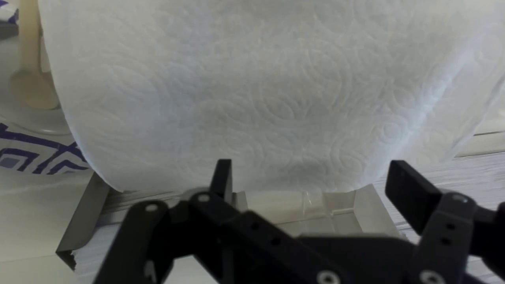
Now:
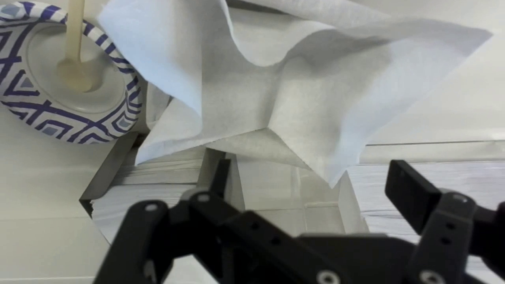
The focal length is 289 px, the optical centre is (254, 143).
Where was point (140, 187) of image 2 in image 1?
hidden
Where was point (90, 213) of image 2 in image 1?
[72, 268]
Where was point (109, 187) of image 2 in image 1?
[95, 230]
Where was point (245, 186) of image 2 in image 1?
[251, 201]
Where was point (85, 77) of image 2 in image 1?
[49, 92]
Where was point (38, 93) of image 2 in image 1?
out of view
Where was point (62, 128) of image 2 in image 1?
[25, 158]
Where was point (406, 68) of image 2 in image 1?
[471, 57]
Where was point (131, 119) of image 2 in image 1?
hidden
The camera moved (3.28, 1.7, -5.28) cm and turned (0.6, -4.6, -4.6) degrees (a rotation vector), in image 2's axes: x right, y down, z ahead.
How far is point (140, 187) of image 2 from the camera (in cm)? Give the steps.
Same point in image 1: hidden, so can't triangulate
Depth ~ 29.3 cm
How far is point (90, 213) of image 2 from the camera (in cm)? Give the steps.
Same point in image 1: (72, 268)
Lens distortion: small
Without the rotation = (72, 268) rotated by (-0.6, 4.6, 4.6) degrees = (93, 252)
Shift in y = 252 - 213 = 39 px
Pixels from centre = 252 - 143 = 109 px
Depth = (focal length * move down - pixels from centre * move ahead) / shift = (289 * 1.7 - 109 * (-5.28)) / 39 = (491.3 - (-575.52)) / 39 = 1066.82 / 39 = 27.4 cm
